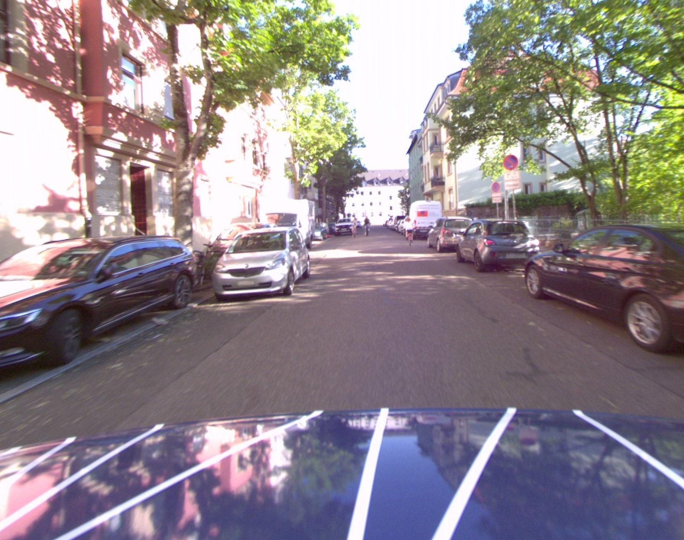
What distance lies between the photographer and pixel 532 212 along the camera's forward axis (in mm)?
26236

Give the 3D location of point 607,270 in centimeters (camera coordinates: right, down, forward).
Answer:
(347, 2, 454)

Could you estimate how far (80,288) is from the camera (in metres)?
5.50

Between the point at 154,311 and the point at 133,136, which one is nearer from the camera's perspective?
the point at 154,311

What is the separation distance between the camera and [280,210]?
19.7m

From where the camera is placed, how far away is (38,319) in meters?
4.82

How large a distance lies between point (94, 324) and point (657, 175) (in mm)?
11660

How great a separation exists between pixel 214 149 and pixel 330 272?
5028mm

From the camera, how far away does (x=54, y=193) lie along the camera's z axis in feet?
32.5

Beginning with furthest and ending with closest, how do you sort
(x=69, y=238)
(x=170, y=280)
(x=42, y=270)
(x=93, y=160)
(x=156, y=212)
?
(x=156, y=212), (x=93, y=160), (x=69, y=238), (x=170, y=280), (x=42, y=270)

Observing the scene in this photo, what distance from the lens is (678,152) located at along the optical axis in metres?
7.08

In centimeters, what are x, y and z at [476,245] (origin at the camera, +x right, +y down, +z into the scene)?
(365, -64, 969)

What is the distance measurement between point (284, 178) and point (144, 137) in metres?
18.1

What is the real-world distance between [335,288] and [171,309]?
361 centimetres

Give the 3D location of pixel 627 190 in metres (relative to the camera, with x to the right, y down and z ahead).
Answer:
(9.04, -2.46, 10.64)

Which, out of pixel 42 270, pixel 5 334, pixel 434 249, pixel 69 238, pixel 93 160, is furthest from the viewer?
pixel 434 249

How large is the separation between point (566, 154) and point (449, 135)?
2079 centimetres

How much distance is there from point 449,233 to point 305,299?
8.86 meters

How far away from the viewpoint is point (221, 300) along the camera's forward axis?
26.1 ft

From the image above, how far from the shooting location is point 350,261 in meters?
14.9

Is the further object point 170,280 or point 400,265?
point 400,265

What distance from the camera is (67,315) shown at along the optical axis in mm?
5116

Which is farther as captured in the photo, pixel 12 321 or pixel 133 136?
pixel 133 136
